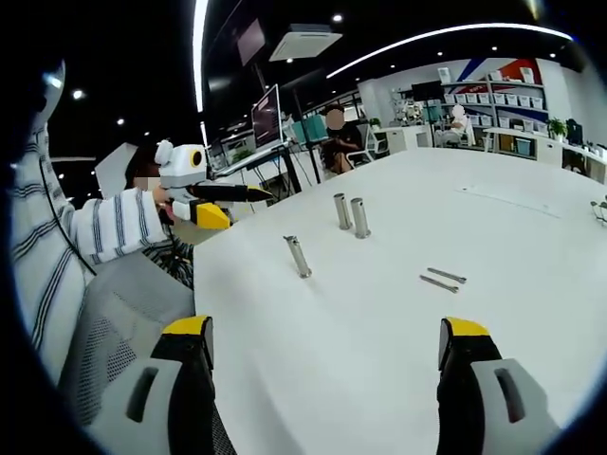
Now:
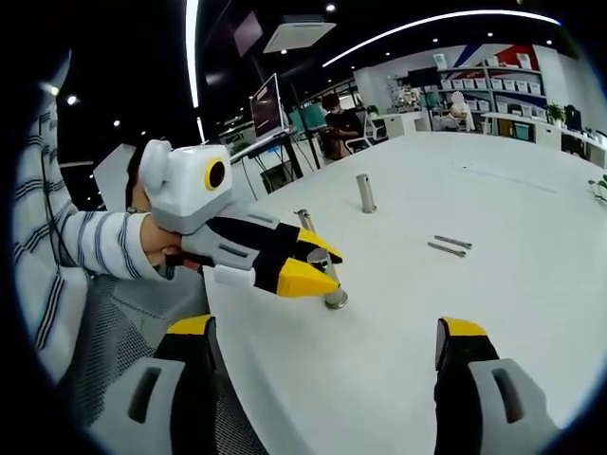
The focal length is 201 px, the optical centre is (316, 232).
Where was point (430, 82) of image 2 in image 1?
[433, 96]
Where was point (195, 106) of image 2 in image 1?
[200, 111]
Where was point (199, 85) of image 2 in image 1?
[204, 90]
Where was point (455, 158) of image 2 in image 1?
[455, 179]
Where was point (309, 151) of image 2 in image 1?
[309, 163]
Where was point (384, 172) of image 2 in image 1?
[382, 191]
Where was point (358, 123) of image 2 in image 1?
[358, 137]
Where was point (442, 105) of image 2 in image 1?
[444, 119]
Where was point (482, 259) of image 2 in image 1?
[477, 294]
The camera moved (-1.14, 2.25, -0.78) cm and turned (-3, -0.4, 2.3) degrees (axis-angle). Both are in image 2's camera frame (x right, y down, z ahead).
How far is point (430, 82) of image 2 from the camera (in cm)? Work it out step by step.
Same point in image 1: (433, 96)
Lens distortion: too large to triangulate
Depth by eye ≈ 243.4 cm
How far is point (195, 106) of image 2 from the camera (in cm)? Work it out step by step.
Same point in image 1: (200, 111)
Lens distortion: too large to triangulate
Depth by eye ≈ 322.7 cm
